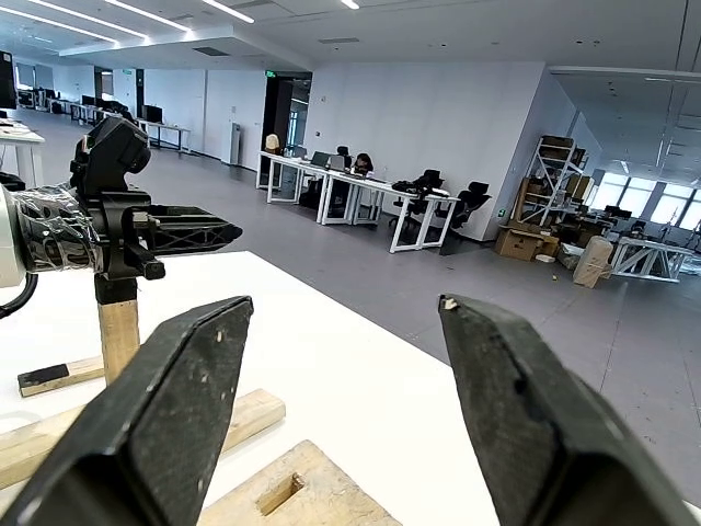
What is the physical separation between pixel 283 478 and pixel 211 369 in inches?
8.51

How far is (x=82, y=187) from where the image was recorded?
0.738ft

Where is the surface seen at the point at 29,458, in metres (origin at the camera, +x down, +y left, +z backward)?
(0.125, 0.227, -0.234)

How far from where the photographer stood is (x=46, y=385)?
311mm

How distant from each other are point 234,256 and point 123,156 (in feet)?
1.71

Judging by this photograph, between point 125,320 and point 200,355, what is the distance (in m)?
0.24

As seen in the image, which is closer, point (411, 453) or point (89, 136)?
point (89, 136)

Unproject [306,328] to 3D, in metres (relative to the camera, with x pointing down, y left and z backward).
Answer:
(0.067, 0.061, -0.512)

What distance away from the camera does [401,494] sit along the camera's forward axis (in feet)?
0.94

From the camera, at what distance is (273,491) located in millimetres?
244

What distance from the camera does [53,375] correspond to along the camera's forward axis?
0.32 metres

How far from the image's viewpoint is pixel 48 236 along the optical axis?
208mm

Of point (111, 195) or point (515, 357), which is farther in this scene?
point (111, 195)

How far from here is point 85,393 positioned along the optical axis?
32.1 cm

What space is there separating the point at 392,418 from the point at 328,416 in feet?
0.24

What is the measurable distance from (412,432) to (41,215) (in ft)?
1.19

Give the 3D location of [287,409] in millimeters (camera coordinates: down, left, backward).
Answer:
(132, 62, -352)

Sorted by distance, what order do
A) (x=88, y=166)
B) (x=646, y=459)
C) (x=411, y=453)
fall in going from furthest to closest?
(x=411, y=453), (x=88, y=166), (x=646, y=459)

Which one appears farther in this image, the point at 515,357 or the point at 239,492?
the point at 239,492

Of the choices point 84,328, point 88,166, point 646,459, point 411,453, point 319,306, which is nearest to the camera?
point 646,459

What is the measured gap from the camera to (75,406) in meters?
0.31

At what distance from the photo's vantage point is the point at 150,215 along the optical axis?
0.799 feet

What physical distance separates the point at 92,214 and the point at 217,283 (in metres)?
0.39
